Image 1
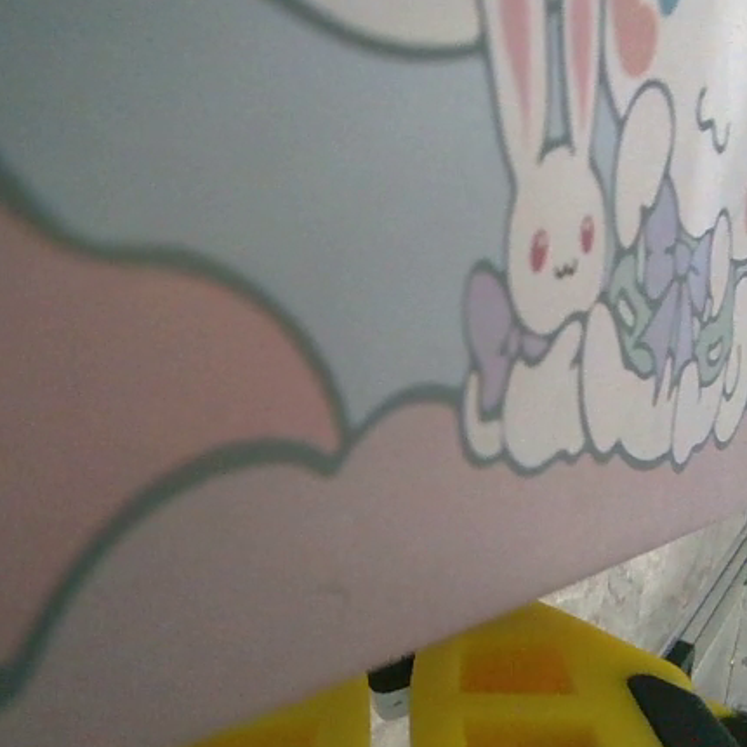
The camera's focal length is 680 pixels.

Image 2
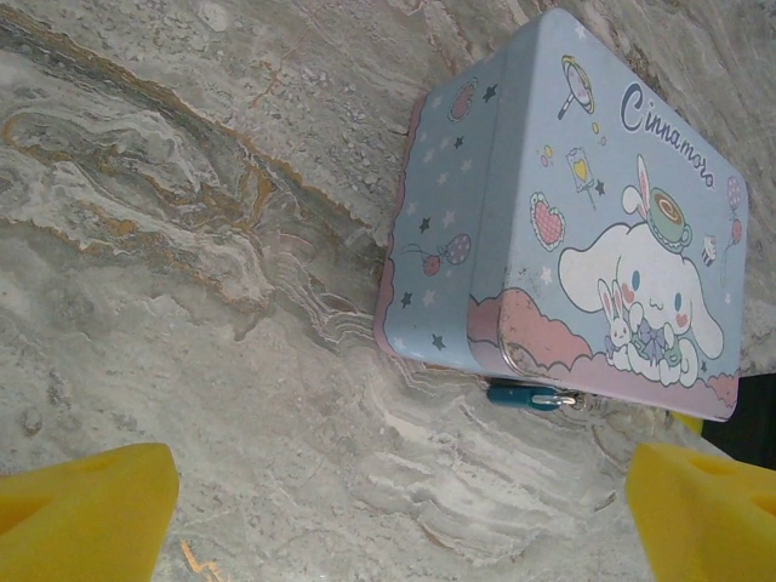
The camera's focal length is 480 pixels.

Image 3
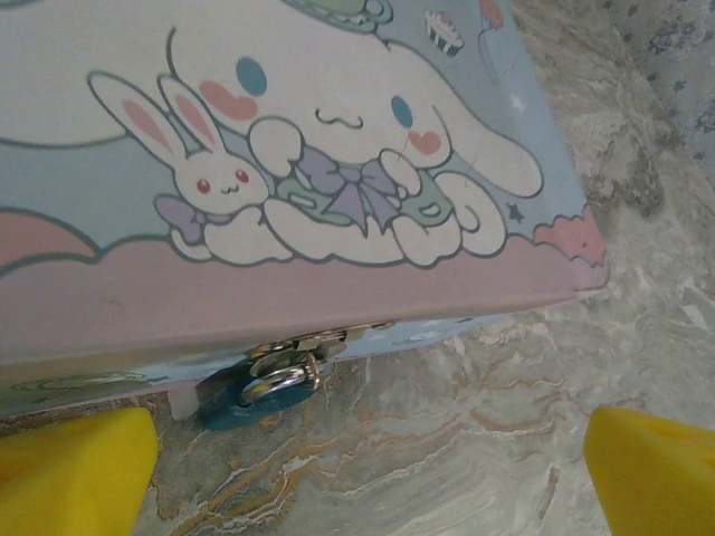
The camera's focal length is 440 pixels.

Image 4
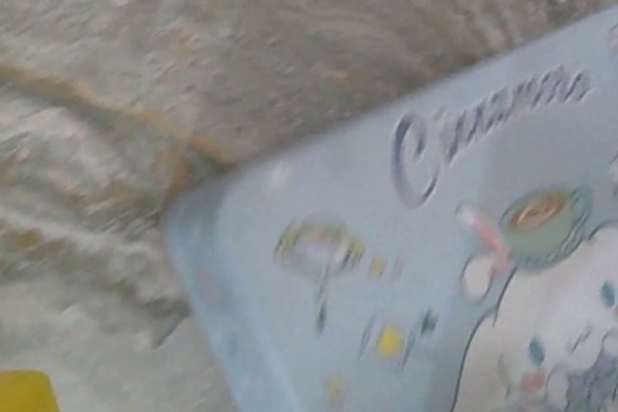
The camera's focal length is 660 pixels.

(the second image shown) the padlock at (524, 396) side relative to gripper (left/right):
Right
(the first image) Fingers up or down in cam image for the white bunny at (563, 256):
Up
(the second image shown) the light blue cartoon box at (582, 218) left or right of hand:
Right
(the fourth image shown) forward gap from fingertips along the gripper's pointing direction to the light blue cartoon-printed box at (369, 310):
6 centimetres
